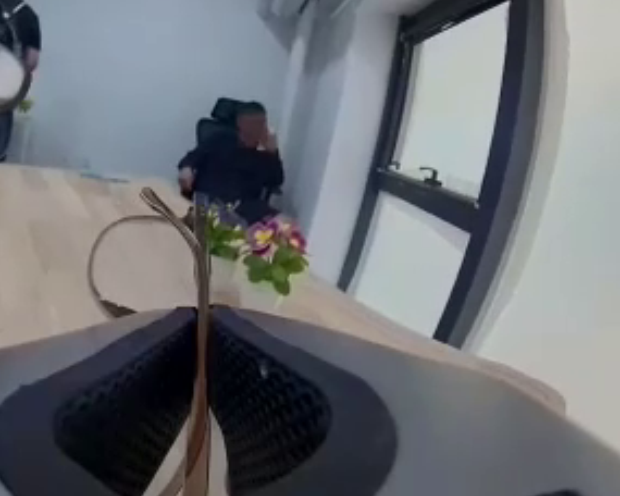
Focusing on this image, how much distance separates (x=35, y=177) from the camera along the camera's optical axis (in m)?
0.73

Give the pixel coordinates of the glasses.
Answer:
[194,246]

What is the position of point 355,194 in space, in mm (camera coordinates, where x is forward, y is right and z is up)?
(1858, 254, 283)

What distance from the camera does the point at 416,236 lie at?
150.2 cm

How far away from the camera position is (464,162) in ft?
4.08

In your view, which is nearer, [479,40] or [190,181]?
[479,40]

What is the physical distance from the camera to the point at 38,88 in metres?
2.01

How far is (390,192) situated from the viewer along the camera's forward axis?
5.560ft

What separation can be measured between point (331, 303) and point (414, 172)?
3.673 feet

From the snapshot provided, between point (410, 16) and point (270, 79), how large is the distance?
1304mm

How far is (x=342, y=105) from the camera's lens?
66.08 inches

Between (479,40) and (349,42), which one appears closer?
(479,40)

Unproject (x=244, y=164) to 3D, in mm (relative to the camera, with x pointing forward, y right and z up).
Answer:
(1941, -382, 500)

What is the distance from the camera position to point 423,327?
53.28 inches

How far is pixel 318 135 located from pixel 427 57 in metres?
0.80

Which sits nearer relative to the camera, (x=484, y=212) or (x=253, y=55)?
(x=484, y=212)

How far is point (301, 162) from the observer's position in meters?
2.38

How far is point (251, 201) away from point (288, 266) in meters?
1.60
